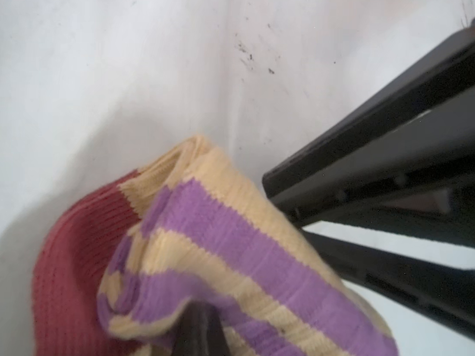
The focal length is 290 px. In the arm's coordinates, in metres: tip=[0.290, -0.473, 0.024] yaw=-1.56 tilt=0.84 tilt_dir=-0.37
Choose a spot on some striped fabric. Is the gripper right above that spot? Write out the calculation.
Striped fabric: at (238, 246)
Going straight down, the gripper lands at: (184, 317)
Offset right in the image ≈ 0.001 m
Offset up in the image ≈ 0.023 m
Image right, in the arm's axes = (cos(yaw), sin(yaw)) = (cos(-1.56), sin(-1.56)) = (0.011, -1.000)
Image up, in the arm's axes = (-sin(yaw), cos(yaw)) = (1.000, 0.011)
Move = offset right × image right + offset up × image up = 0.001 × (0.011, -1.000) + 0.023 × (1.000, 0.011) = (0.023, -0.001) m
Goal = tip + move = (0.290, -0.473) + (0.023, -0.001) = (0.313, -0.474) m
Distance to move = √(0.023² + (-0.001)²) = 0.023 m
Lined up (within 0.02 m)? 0.023 ≥ 0.02, so no
